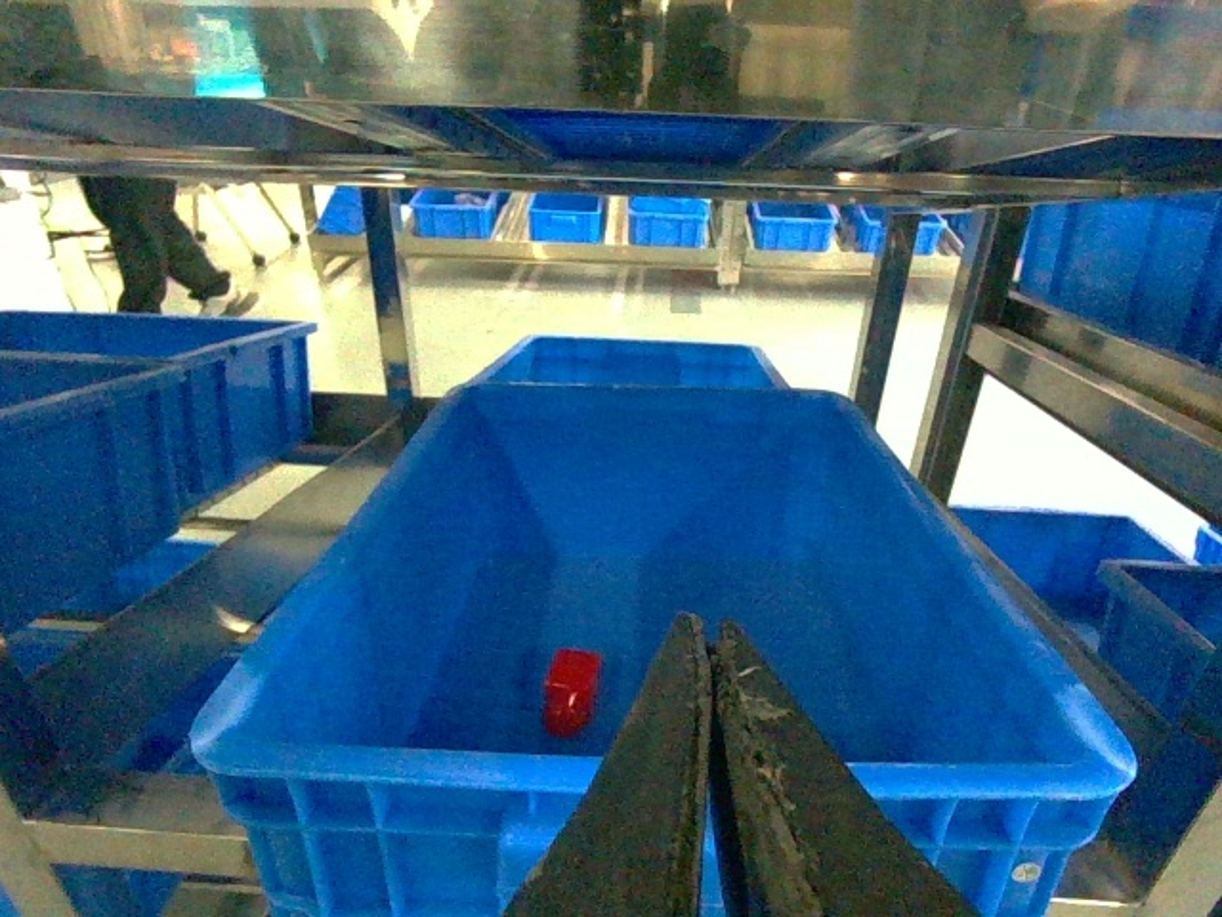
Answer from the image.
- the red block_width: 3 centimeters.
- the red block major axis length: 6 centimeters.
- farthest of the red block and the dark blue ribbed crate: The red block.
